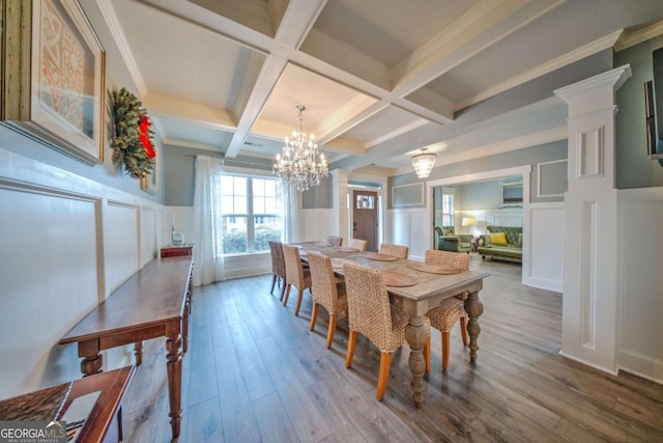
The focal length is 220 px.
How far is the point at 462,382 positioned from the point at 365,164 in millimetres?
3592

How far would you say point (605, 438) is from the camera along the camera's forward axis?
1.22 metres

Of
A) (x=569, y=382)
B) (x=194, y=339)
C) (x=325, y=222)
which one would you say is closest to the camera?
(x=569, y=382)

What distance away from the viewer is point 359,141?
13.1ft

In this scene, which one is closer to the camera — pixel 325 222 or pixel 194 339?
pixel 194 339

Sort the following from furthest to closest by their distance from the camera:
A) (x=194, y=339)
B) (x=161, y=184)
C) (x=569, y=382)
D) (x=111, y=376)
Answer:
(x=161, y=184) → (x=194, y=339) → (x=569, y=382) → (x=111, y=376)

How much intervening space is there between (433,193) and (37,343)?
594 cm

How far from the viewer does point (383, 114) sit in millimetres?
2898

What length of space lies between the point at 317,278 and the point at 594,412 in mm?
2066

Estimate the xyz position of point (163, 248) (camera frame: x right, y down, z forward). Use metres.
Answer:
(-2.23, 0.36, 2.93)

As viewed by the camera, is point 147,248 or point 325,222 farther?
point 325,222

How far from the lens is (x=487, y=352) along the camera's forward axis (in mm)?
1988

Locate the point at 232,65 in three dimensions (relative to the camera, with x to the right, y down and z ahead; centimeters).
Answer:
(-88, -138, 197)

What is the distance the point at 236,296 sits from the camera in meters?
3.43

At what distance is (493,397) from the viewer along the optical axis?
1.50 meters

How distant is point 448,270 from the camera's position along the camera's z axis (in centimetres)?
195

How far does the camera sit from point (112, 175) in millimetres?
1530

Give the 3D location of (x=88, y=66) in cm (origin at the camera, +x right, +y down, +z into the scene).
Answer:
(-126, -80, 115)

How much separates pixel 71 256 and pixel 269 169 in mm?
3822

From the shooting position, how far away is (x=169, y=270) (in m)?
2.11

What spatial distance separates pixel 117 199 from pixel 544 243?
5.41 meters

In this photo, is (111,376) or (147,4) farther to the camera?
(147,4)

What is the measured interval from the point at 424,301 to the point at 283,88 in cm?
235
